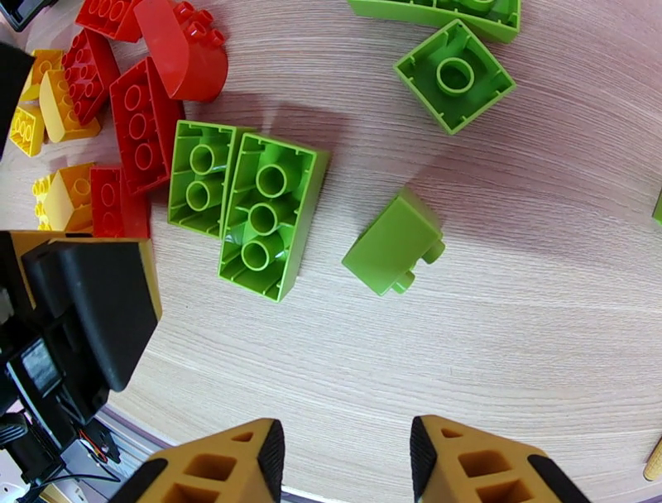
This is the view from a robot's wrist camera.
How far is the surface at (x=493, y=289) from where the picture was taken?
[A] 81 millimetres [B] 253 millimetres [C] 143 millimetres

[C]

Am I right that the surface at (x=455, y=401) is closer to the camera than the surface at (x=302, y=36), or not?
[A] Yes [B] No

[B]

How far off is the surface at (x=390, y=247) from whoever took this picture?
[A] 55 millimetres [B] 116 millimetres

[B]

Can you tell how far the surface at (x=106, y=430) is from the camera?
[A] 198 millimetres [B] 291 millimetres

[B]

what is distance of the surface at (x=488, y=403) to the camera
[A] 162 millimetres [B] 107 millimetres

[A]

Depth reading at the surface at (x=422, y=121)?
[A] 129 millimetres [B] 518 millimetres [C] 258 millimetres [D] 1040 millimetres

[A]

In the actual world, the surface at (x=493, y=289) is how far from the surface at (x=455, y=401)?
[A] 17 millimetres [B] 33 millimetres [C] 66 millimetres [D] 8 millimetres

[C]

